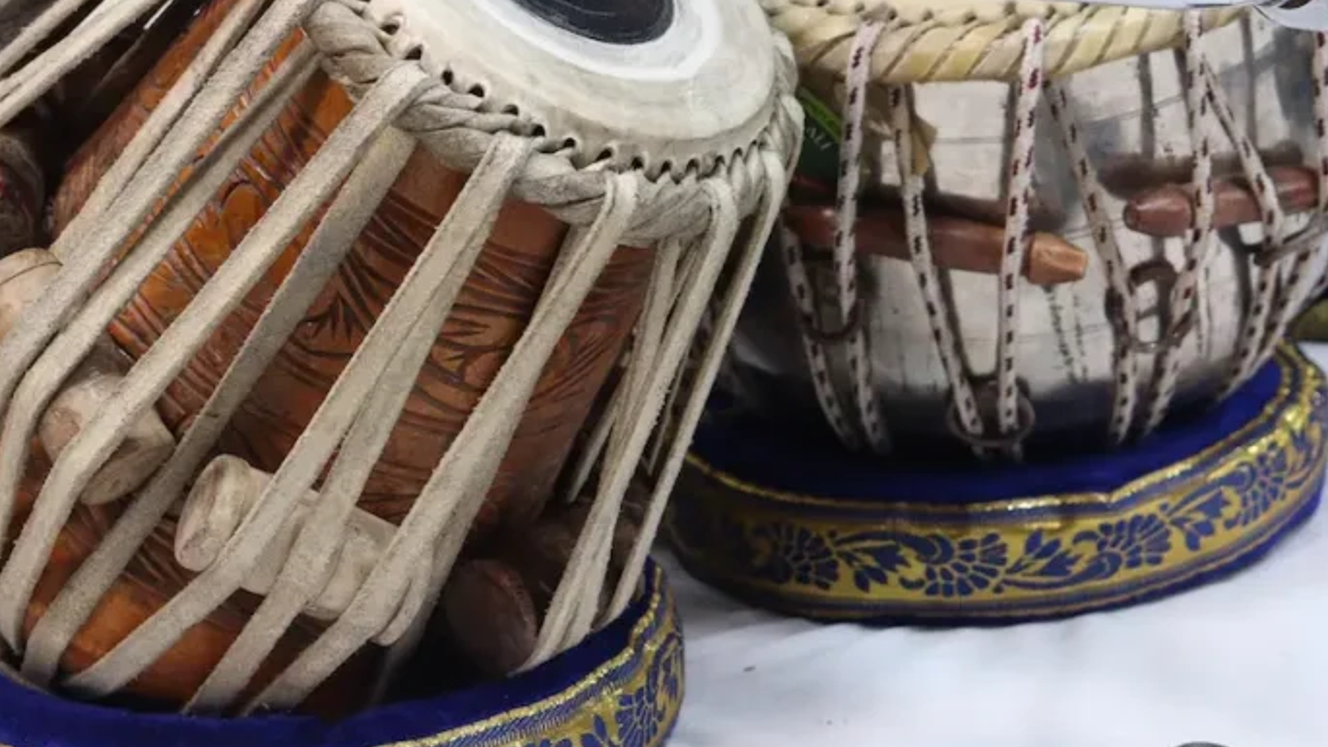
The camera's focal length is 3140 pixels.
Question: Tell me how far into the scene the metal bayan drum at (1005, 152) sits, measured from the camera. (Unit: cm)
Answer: 104.6

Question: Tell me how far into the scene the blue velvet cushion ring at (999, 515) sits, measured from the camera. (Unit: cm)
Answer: 112.5

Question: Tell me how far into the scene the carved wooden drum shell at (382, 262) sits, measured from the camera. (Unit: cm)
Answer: 93.5

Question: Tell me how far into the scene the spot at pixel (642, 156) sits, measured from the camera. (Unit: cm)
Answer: 92.0

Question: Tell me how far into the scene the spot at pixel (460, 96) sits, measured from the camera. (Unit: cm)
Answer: 89.6

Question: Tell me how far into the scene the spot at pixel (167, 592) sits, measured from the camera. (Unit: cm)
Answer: 97.9

